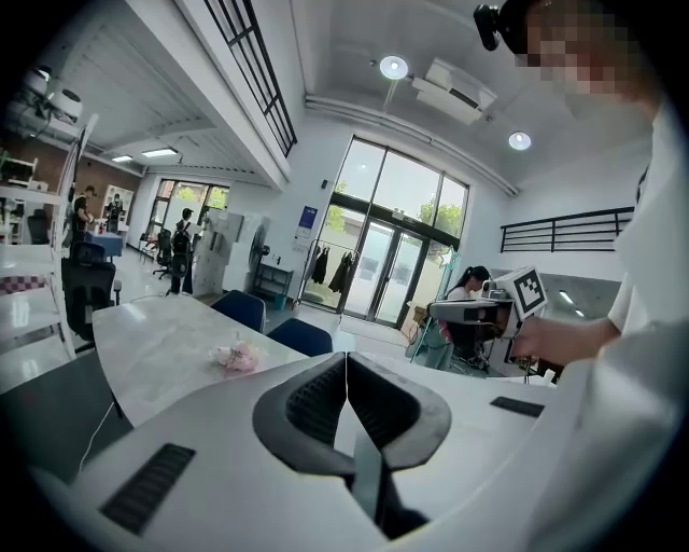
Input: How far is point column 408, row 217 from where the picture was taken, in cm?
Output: Around 389.7 cm.
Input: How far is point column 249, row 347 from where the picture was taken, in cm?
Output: Around 56.0 cm.
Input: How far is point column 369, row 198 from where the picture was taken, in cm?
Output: Around 382.3 cm.
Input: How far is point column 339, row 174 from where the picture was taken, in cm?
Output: Around 361.8 cm.
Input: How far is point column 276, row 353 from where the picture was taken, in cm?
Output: Around 71.4 cm.
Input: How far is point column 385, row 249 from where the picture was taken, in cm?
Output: Around 396.0 cm.
